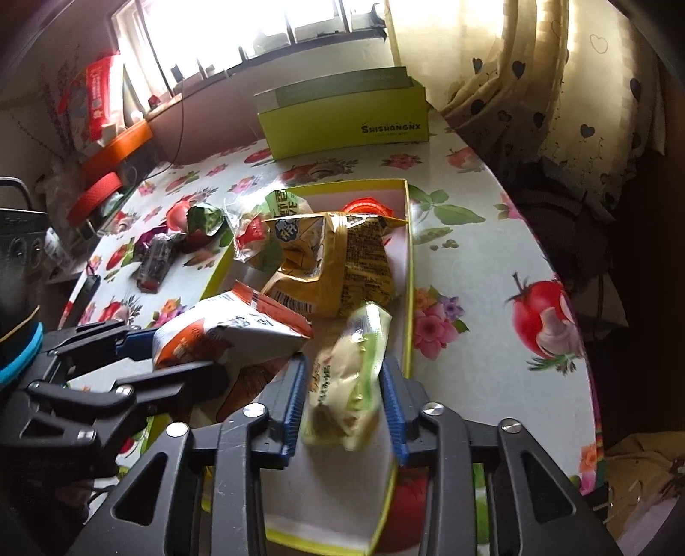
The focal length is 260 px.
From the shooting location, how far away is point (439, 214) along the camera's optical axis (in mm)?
242

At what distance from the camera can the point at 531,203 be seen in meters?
0.449

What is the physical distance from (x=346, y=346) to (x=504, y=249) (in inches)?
6.74

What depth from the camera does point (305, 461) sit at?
13.1 centimetres

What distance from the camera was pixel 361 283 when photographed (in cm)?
15.4

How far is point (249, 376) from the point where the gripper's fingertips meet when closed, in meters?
0.048

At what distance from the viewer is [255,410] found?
7.6cm

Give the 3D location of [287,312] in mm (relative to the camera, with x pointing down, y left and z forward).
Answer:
(10, 27, 126)

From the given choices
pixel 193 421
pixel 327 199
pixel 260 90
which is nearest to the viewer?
pixel 193 421

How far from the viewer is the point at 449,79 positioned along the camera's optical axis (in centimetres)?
36.2

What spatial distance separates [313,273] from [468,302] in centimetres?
11.2

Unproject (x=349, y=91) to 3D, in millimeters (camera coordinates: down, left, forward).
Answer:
(-297, -11, 310)

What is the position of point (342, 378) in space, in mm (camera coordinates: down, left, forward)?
(37, 0, 109)

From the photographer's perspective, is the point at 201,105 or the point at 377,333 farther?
the point at 201,105

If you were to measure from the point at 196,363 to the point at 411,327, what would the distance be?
108 millimetres

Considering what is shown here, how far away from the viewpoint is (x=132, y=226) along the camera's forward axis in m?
0.432

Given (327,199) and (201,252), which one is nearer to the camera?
(327,199)

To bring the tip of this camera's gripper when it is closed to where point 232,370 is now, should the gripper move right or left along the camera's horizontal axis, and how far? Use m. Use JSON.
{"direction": "left", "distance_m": 0.053}

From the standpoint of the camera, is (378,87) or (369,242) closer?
(369,242)

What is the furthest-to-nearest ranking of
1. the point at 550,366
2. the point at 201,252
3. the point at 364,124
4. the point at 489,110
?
the point at 489,110 > the point at 364,124 > the point at 201,252 > the point at 550,366

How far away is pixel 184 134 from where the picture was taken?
0.612m

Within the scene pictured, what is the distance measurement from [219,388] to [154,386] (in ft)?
0.102

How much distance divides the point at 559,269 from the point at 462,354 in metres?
0.452

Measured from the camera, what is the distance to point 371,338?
0.380 ft

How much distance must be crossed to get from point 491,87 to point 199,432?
2.155 feet

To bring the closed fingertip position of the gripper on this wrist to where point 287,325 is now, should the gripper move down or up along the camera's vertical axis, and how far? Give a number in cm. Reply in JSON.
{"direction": "up", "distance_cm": 2.0}

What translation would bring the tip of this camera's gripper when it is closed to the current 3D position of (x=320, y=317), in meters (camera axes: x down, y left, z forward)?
(-0.020, 0.015, 0.034)
